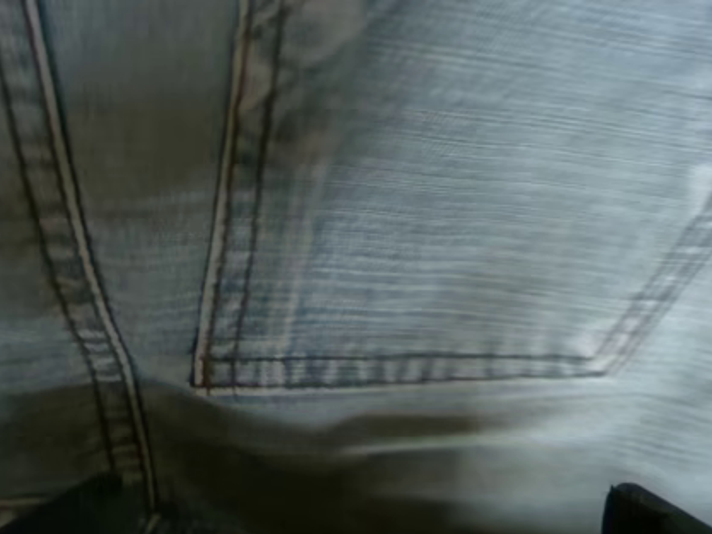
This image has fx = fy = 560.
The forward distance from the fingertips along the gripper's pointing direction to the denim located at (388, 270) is 55 millimetres.
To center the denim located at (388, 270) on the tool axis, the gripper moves 5 millimetres right and 21 millimetres up.
